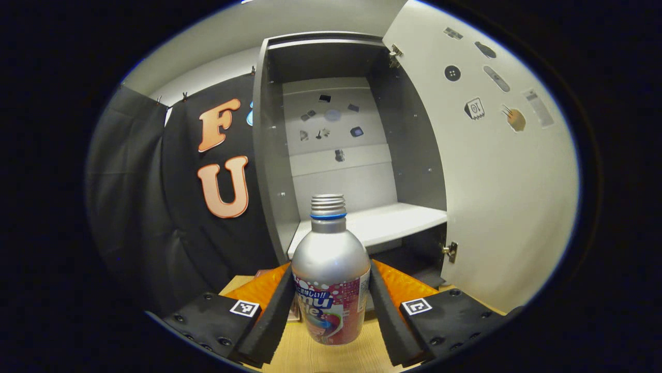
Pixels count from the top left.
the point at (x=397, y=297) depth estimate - 7.6cm.
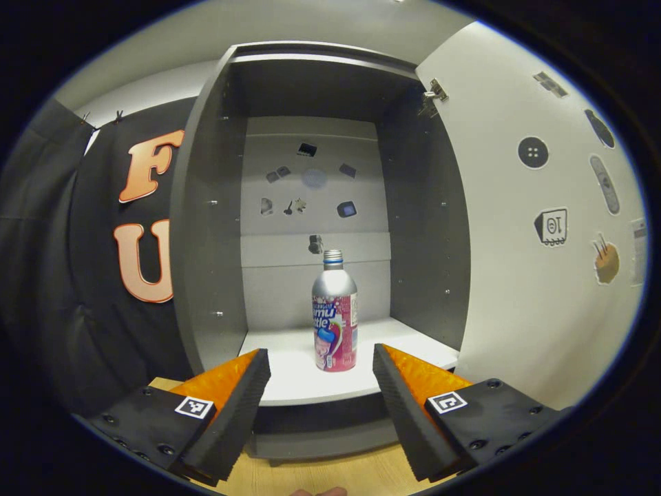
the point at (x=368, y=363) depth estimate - 29.8cm.
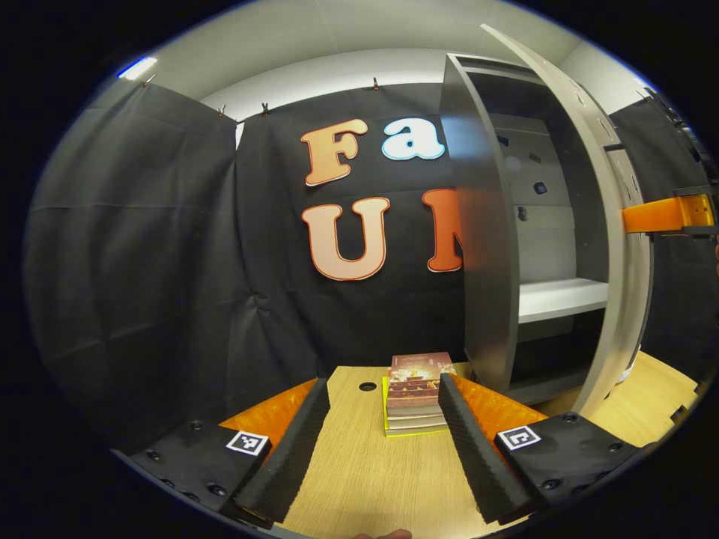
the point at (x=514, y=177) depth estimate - 54.2cm.
